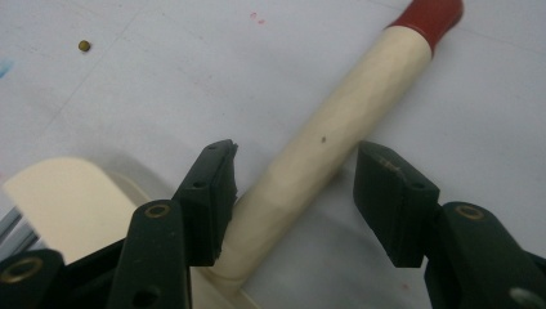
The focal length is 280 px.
Seen from the camera, the surface at column 532, row 110 lies at a depth of 12.0 centimeters.
The estimated depth of the surface at column 538, row 106 from the camera is 12.0 centimeters.
The picture puts the surface at column 195, row 188 at a depth of 7.1 centimeters.
Looking at the surface at column 415, row 25 and the surface at column 238, row 35, the camera sits closer to the surface at column 415, row 25.
The Euclidean distance from the surface at column 480, row 283 to the surface at column 238, row 35 measures 13.8 centimeters.
Between the surface at column 480, row 283 and the surface at column 362, row 291, the greater distance from the camera belongs to the surface at column 362, row 291.
